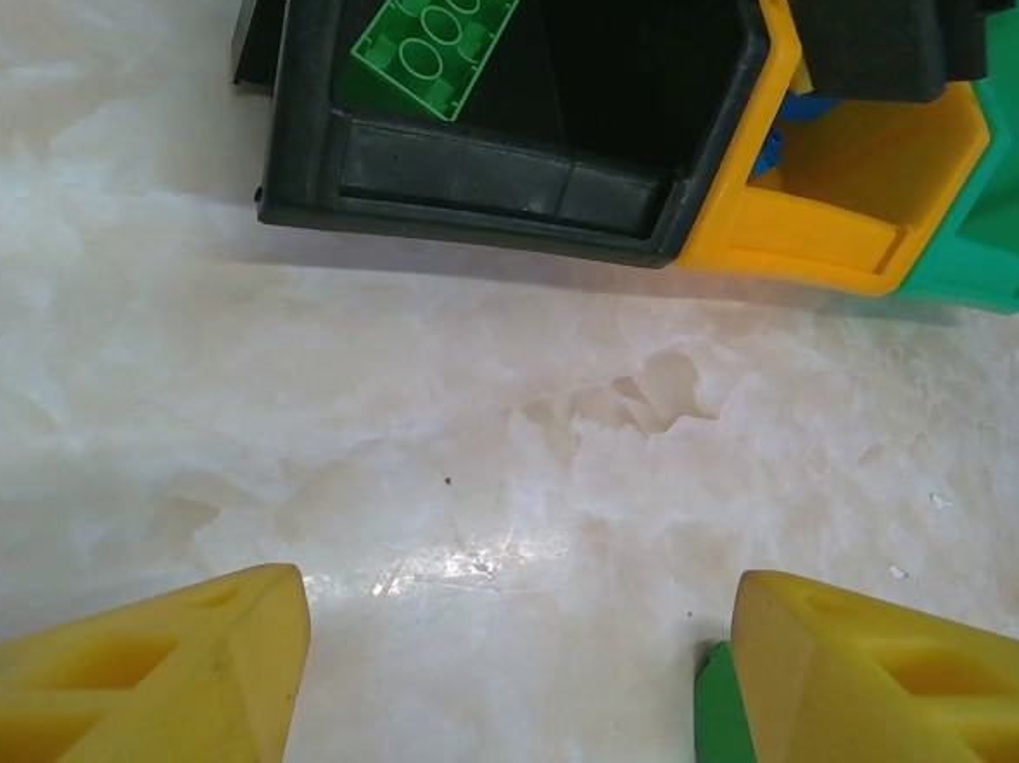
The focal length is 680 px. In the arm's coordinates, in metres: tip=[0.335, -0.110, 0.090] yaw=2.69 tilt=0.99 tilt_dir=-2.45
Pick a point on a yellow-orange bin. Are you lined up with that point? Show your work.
Yellow-orange bin: at (843, 218)
Going straight down, the gripper lands at: (339, 620)
Gap right in the picture ≈ 0.149 m
Gap up in the picture ≈ 0.135 m
Picture right, in the arm's axes = (cos(yaw), sin(yaw)) = (cos(2.69), sin(2.69)) = (-0.900, 0.436)
Picture up, in the arm's axes = (-sin(yaw), cos(yaw)) = (-0.436, -0.900)
Move = gap right × picture right + gap up × picture up = 0.149 × (-0.900, 0.436) + 0.135 × (-0.436, -0.900) = (-0.193, -0.057) m
Goal = tip + move = (0.335, -0.110) + (-0.193, -0.057) = (0.142, -0.167) m
Distance to move = √((-0.193)² + (-0.057)²) = 0.201 m
Lined up (within 0.02 m)? 0.201 ≥ 0.02, so no
